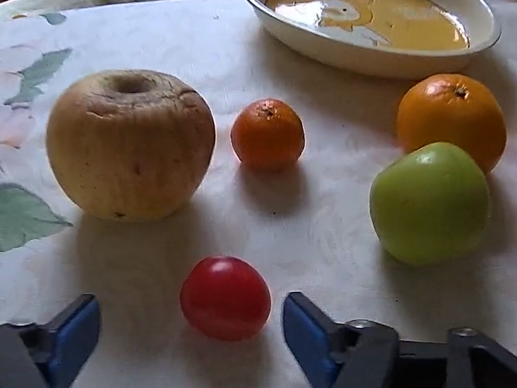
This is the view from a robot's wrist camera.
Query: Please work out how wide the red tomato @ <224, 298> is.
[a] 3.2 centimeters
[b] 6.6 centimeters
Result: [a] 3.2 centimeters
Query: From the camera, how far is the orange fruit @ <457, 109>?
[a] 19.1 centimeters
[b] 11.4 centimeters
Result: [a] 19.1 centimeters
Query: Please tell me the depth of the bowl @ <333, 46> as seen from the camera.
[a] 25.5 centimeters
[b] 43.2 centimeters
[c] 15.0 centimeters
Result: [a] 25.5 centimeters
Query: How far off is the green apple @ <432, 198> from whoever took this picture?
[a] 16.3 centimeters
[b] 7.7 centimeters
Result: [a] 16.3 centimeters
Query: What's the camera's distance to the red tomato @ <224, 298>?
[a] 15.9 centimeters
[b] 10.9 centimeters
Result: [a] 15.9 centimeters
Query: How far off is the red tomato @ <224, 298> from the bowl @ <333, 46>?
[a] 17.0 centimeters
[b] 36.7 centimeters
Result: [a] 17.0 centimeters
